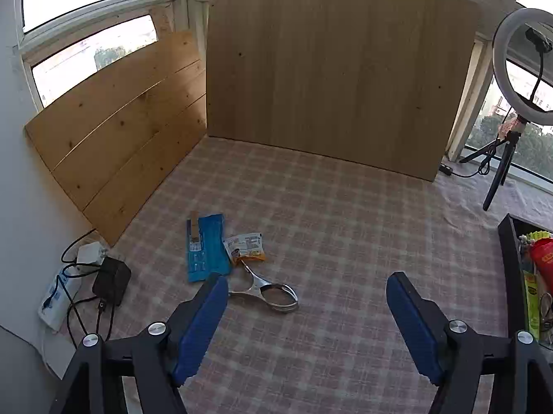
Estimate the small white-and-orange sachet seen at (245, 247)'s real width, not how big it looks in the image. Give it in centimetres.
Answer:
5.5 centimetres, roughly.
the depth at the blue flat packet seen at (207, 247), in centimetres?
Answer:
The camera is 37.0 centimetres from the blue flat packet seen at (207, 247).
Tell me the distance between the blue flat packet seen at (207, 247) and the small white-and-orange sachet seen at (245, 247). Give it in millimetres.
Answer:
It's about 64 millimetres.
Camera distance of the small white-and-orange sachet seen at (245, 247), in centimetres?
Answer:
I'd estimate 36.8 centimetres.
